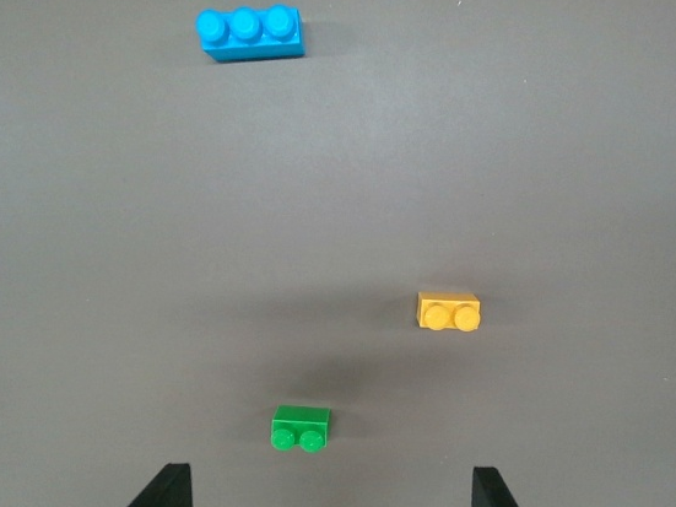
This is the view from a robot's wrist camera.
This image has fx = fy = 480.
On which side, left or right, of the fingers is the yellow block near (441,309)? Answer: right
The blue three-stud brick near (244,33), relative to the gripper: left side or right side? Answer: left
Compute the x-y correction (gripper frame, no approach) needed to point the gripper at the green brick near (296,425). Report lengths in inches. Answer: left 2.6 in, then down 4.5 in
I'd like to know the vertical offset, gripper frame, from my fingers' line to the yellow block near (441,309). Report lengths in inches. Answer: up 0.7 in
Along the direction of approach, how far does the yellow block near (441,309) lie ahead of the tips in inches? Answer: approx. 13.1 in
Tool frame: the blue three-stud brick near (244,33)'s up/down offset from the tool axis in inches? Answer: up 11.0 in
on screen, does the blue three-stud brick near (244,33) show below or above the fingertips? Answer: above
